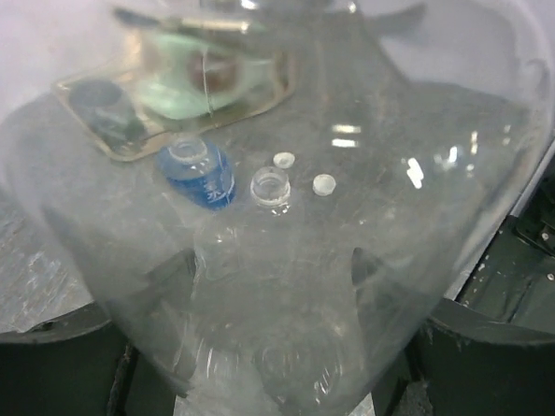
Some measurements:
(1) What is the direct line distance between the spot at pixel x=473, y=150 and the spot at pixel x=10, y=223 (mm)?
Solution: 737 mm
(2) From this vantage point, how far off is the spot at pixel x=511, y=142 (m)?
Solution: It's 0.721 m away.
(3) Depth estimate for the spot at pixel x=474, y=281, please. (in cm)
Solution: The spot at pixel x=474, y=281 sits about 46.1 cm away.
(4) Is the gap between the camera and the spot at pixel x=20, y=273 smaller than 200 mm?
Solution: no
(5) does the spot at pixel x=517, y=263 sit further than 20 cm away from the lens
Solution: yes
